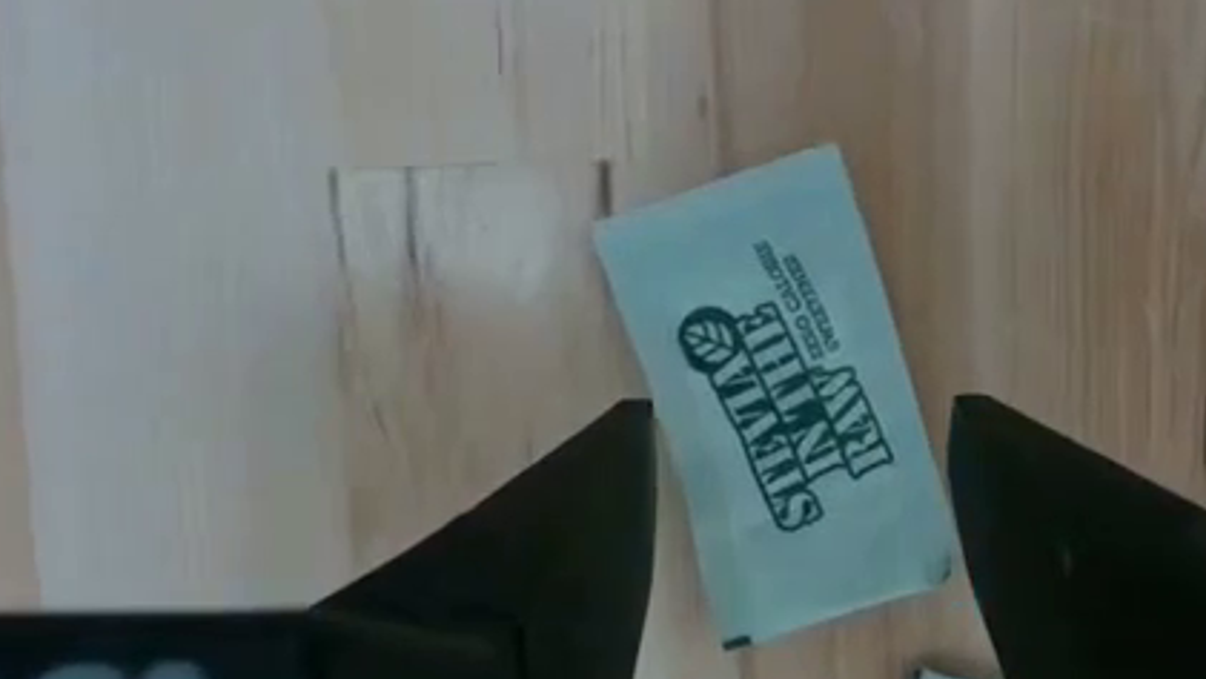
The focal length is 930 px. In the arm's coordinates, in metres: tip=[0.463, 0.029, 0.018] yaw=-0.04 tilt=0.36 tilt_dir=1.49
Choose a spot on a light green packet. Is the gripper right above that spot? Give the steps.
Light green packet: pixel (743, 279)
Where the gripper would land: (802, 419)
Error right in the picture ≈ -0.009 m
Error up in the picture ≈ 0.019 m
Picture right, in the arm's axes = (cos(yaw), sin(yaw)) = (cos(-0.04), sin(-0.04)) = (0.999, -0.040)
Picture up, in the arm's axes = (-sin(yaw), cos(yaw)) = (0.040, 0.999)
Move = error right · picture right + error up · picture up = -0.009 · (0.999, -0.040) + 0.019 · (0.040, 0.999) = (-0.008, 0.019) m
Target = tip + move = (0.463, 0.029) + (-0.008, 0.019) = (0.455, 0.048) m
Distance to move = √((-0.008)² + 0.019²) = 0.021 m
Lined up (within 0.02 m)? 0.021 ≥ 0.02, so no
